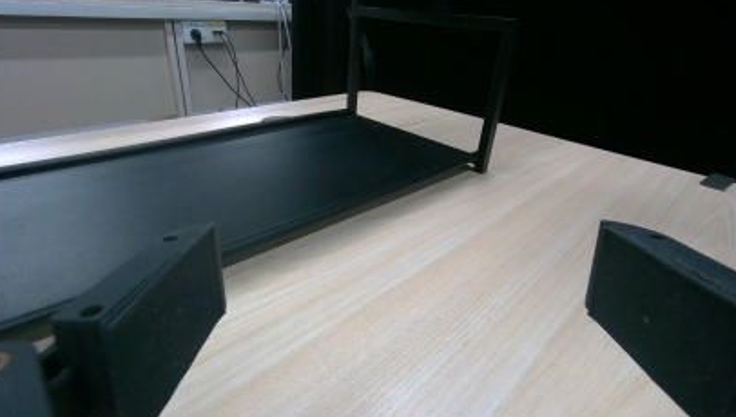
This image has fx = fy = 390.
**Question:** Which one is more in the foreground, the surface at (62, 187) or the surface at (463, 363)?
**Answer:** surface at (463, 363)

**Question:** The surface at (164, 44) — depth (inches)? Just the number.
**Answer:** 58.9

**Question:** Work out how far the surface at (334, 73) is from the camera's viewpoint. (Unit: inches) Just the number.
**Answer:** 53.8

